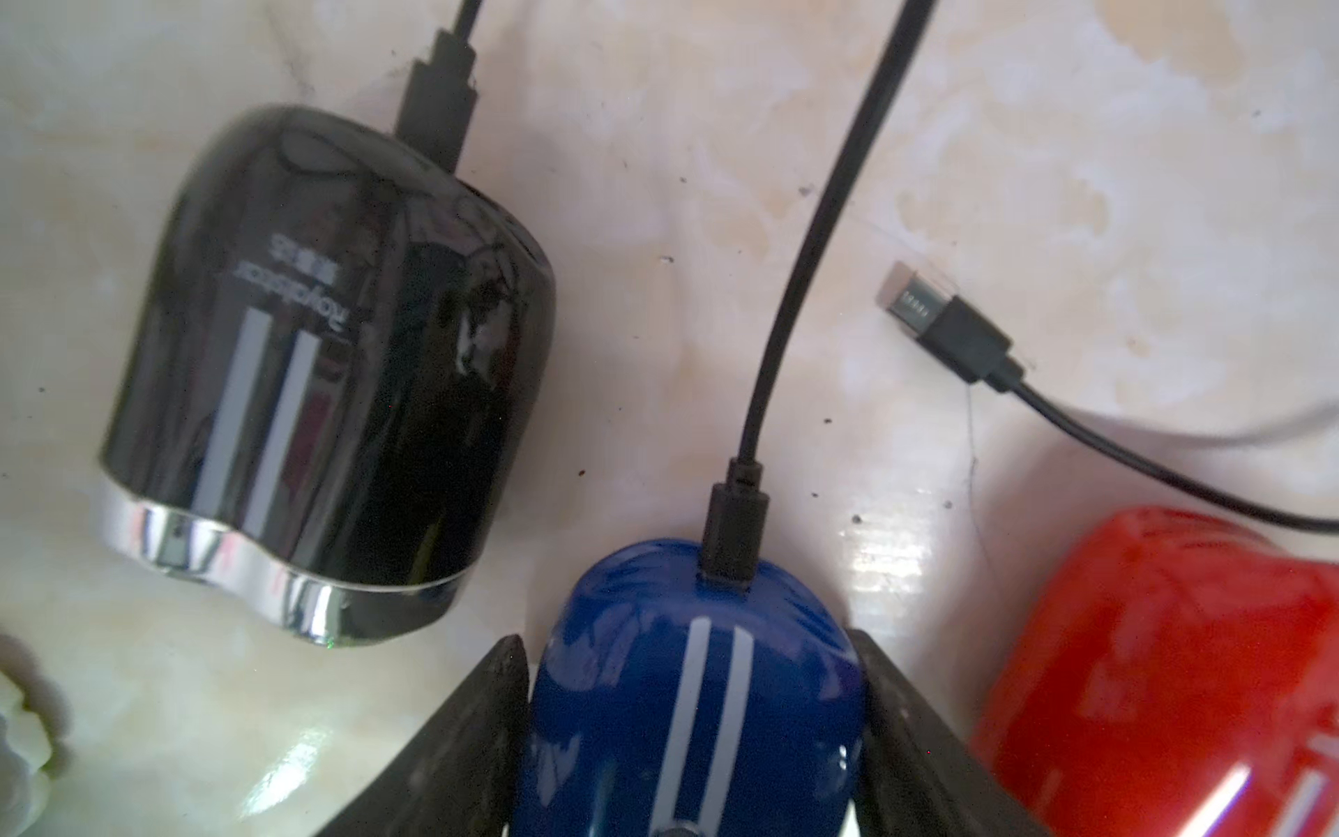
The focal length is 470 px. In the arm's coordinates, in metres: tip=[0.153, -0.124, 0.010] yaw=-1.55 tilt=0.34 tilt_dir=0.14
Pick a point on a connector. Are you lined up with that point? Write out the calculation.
Connector: pixel (936, 315)
Going straight down, the gripper lands at: (674, 669)
Gap right in the picture: about 0.046 m
Gap up in the picture: about 0.066 m
Picture right, in the arm's axes = (cos(yaw), sin(yaw)) = (cos(-1.55), sin(-1.55)) = (0.021, -1.000)
Picture up, in the arm's axes = (-sin(yaw), cos(yaw)) = (1.000, 0.021)
Move = gap right * picture right + gap up * picture up = 0.046 * (0.021, -1.000) + 0.066 * (1.000, 0.021) = (0.067, -0.045) m
New position = tip + move = (0.153, -0.124) + (0.067, -0.045) = (0.220, -0.169) m
Distance to move = sqrt(0.067^2 + (-0.045)^2) = 0.081 m
Lined up (within 0.02 m)? 0.081 >= 0.02, so no
